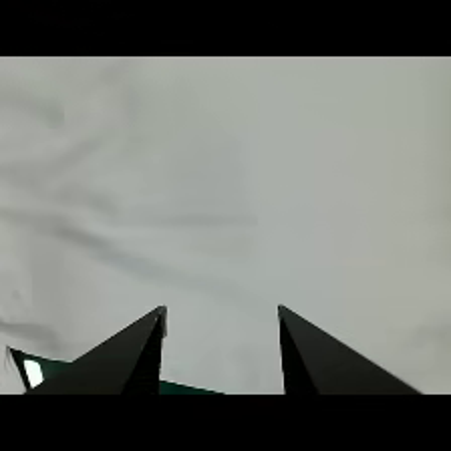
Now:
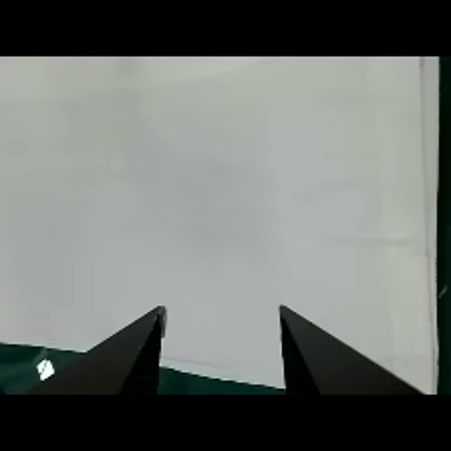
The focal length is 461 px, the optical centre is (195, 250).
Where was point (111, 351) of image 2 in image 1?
on the gripper
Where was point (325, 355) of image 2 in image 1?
on the gripper
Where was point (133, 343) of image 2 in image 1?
on the gripper
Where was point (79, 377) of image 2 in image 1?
on the gripper
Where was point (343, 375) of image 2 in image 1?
on the gripper
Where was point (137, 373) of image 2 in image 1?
on the gripper
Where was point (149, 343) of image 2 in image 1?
on the gripper
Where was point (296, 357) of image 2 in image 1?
on the gripper
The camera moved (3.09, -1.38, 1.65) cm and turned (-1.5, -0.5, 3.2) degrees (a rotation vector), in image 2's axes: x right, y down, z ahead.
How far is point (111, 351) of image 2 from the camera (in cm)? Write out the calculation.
Same point in image 1: it moves with the camera, so can't triangulate
Estimated depth ~ 12.4 cm
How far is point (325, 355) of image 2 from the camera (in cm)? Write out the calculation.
Same point in image 1: it moves with the camera, so can't triangulate
Estimated depth ~ 12.8 cm
